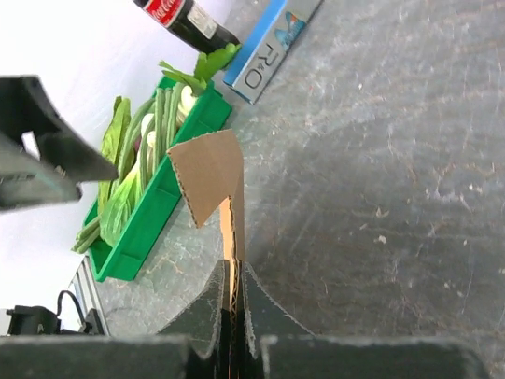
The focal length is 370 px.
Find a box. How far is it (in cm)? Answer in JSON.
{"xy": [257, 61], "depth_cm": 50.8}
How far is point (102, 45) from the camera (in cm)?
73.8
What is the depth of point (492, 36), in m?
0.29
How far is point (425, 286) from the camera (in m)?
0.26
